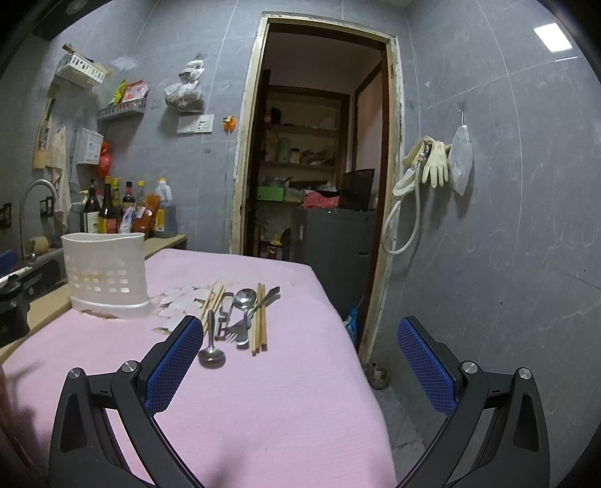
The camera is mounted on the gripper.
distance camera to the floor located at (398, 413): 81 cm
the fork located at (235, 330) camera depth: 32 cm
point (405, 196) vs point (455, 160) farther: Point (405, 196)
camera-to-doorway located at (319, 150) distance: 221 cm
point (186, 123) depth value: 84 cm
